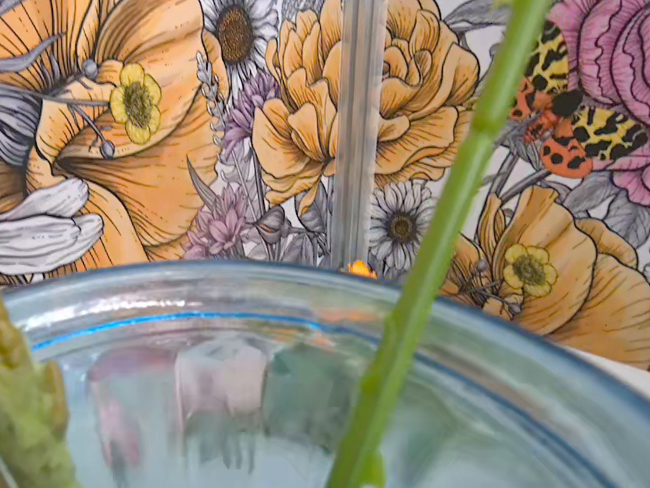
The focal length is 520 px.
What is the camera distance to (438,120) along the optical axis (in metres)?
0.714

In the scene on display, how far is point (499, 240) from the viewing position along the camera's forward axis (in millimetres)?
705

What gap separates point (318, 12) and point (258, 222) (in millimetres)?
245

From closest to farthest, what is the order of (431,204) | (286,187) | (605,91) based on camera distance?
(605,91) < (286,187) < (431,204)

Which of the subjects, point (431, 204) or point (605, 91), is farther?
point (431, 204)

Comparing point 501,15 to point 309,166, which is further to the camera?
point 309,166

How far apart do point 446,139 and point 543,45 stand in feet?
0.432

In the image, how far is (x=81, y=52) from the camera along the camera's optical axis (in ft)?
1.410

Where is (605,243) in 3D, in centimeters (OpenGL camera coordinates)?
(29.2, -0.6, -64.3)

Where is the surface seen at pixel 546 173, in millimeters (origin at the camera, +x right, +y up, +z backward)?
(236, 68, -660)

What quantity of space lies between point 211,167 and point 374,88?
0.276m

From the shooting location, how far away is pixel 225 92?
1.885 feet

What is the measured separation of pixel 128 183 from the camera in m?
0.486

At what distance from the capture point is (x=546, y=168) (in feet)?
2.163

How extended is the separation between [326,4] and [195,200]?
0.291m

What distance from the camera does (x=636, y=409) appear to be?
0.094 meters

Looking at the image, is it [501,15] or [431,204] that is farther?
[431,204]

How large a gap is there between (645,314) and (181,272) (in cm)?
62.6

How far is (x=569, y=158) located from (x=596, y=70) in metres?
0.082

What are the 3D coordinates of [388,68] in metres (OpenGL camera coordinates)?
(0.070, 0.208, -0.737)

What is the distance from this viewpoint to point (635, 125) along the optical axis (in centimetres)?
60.5

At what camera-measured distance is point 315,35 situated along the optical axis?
2.227 ft

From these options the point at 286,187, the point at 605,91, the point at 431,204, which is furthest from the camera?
the point at 431,204
